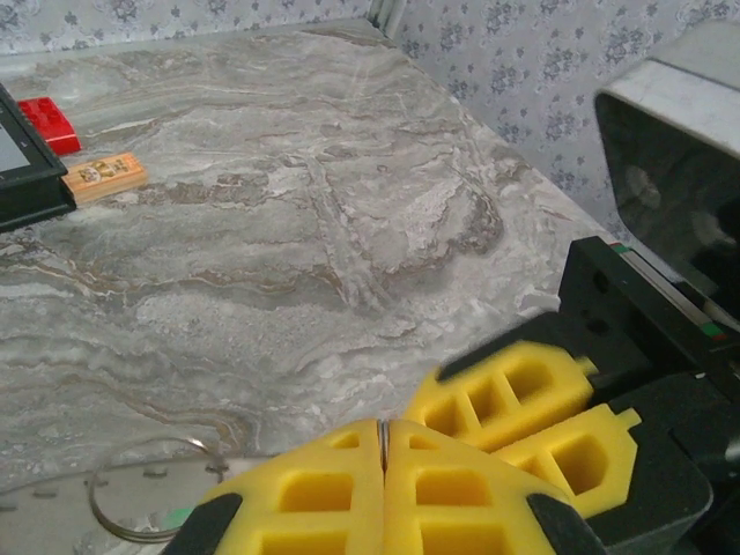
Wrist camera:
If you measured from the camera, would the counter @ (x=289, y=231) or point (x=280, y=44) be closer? The counter @ (x=289, y=231)
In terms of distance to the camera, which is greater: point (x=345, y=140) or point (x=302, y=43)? Point (x=302, y=43)
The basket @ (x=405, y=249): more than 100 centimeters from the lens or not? I don't see the basket anywhere in the frame.
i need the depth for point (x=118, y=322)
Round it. About 32 centimeters
